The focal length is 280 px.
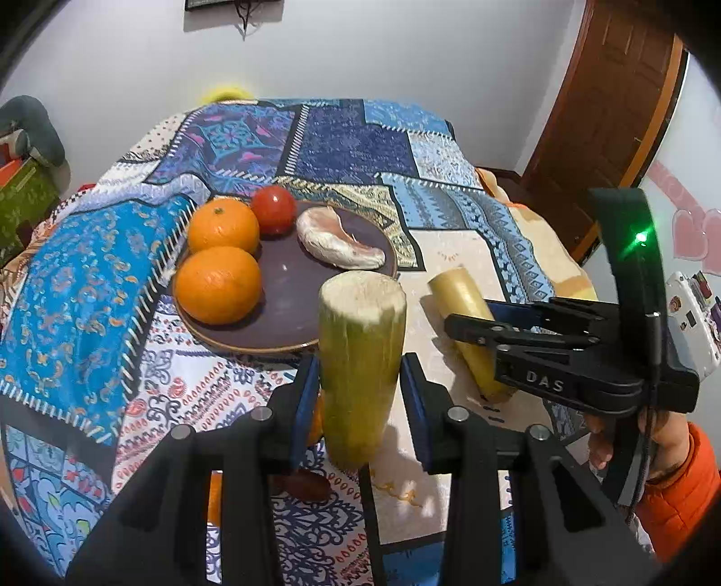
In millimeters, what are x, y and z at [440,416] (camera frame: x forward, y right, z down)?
(78, 25, 40)

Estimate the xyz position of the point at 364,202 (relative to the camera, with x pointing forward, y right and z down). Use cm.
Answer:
(35.1, 0.5, -11.6)

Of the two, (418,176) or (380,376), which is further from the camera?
(418,176)

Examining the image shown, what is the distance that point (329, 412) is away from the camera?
121 mm

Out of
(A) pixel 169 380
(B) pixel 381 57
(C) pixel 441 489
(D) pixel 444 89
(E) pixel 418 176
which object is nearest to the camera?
(C) pixel 441 489

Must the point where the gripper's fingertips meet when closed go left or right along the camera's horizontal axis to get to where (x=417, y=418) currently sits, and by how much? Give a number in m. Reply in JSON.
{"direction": "right", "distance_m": 0.019}

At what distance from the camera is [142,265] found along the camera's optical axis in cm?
19.8

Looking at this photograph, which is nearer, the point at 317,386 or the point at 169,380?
the point at 317,386

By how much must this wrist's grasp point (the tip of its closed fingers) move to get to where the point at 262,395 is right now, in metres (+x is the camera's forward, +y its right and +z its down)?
(0.037, -0.065, 0.035)

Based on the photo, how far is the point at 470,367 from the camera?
19.0cm

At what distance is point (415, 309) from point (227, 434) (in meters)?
0.190

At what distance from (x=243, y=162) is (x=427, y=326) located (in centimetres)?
33.2

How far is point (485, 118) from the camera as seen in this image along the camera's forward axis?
4.682 feet

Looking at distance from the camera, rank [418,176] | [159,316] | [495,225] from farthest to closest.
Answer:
[418,176] → [495,225] → [159,316]

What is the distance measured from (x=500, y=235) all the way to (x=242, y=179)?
352mm

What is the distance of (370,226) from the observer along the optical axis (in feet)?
0.877

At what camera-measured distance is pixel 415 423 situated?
0.085 m

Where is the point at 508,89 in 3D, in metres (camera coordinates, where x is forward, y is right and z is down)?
(1.263, 0.964, -1.314)

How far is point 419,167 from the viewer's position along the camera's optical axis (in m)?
0.431

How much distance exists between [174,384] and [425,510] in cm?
19.0

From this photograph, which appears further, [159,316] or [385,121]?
[385,121]

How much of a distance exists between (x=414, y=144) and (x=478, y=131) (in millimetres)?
1487

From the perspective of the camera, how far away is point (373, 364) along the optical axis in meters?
0.102

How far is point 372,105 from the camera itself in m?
0.494

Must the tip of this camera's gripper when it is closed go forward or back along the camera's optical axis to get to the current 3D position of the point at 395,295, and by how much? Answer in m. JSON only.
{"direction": "back", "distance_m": 0.027}

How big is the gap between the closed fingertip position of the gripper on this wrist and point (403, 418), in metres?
0.073

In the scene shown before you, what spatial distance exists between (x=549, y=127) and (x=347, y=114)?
1943mm
